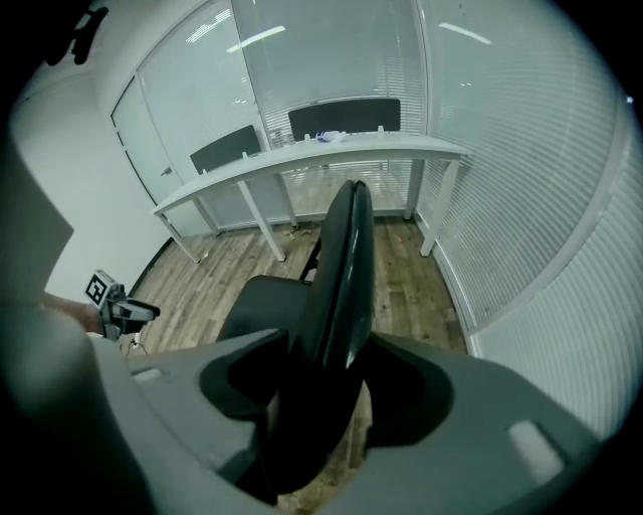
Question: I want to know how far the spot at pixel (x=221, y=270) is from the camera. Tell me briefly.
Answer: Estimated at 50.9 inches.

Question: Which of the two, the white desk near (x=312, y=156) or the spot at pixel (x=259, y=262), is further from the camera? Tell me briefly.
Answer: The spot at pixel (x=259, y=262) is more distant.

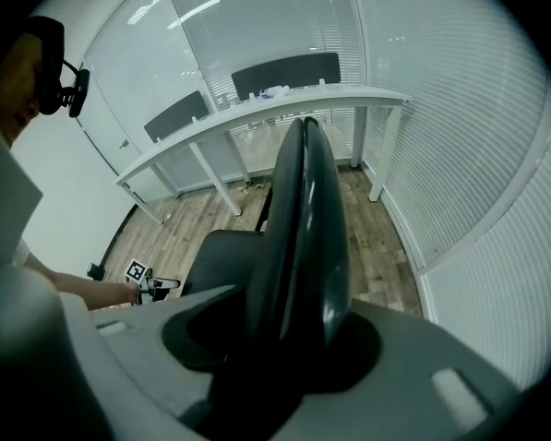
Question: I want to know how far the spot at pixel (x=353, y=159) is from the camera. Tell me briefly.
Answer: Estimated at 47.5 inches.

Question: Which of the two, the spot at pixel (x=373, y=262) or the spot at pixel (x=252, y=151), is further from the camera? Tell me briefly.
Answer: The spot at pixel (x=252, y=151) is more distant.

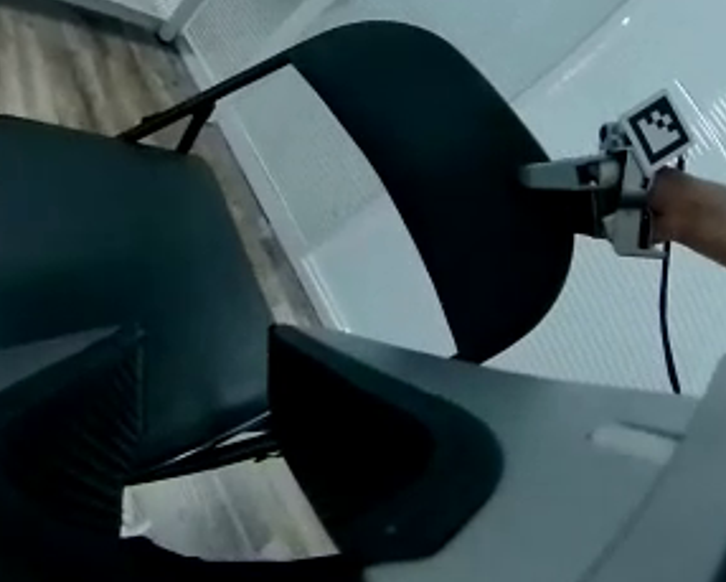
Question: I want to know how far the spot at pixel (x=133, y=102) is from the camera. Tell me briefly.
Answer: Estimated at 37.2 inches.

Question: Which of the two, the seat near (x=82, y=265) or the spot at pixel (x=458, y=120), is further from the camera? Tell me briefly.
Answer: The spot at pixel (x=458, y=120) is more distant.

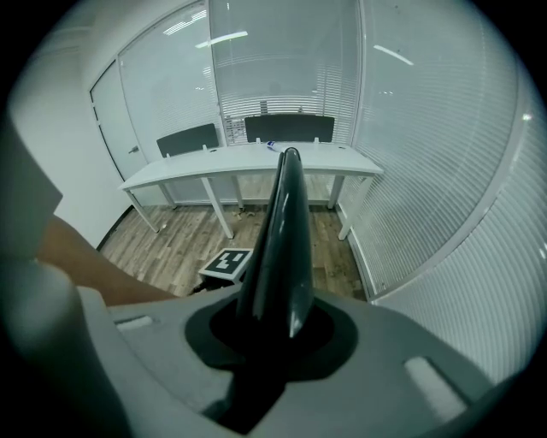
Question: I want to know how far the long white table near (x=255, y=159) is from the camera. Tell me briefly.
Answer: Estimated at 31.0 inches.

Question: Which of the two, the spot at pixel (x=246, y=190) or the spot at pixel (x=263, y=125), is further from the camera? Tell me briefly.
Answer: The spot at pixel (x=246, y=190) is more distant.

